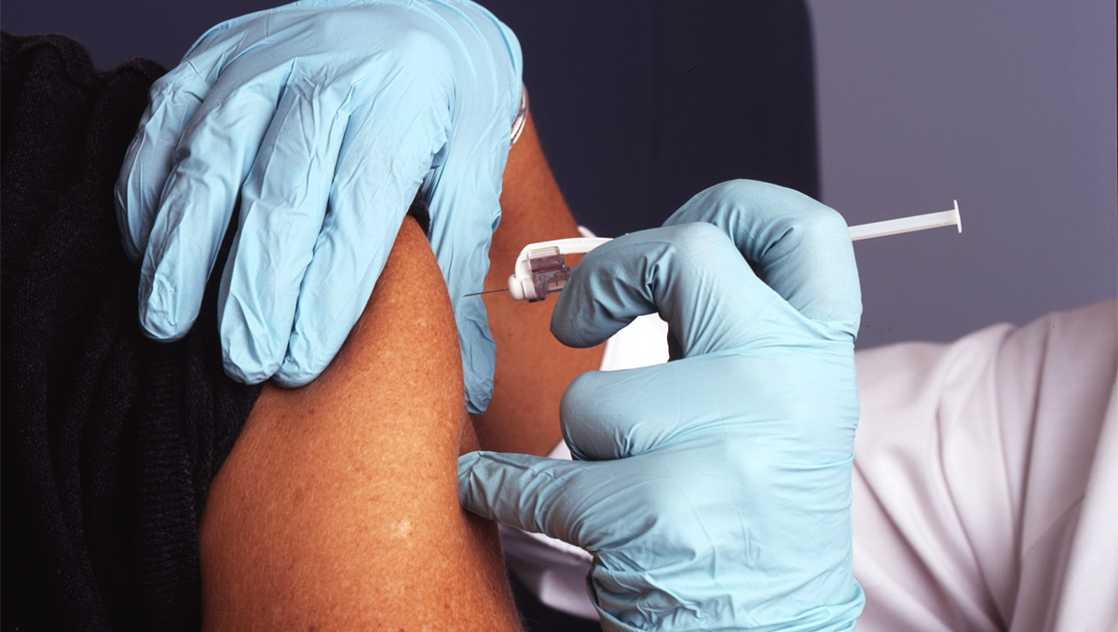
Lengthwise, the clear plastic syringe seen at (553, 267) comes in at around 14 cm.
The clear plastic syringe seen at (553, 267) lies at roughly 24 cm from the camera.
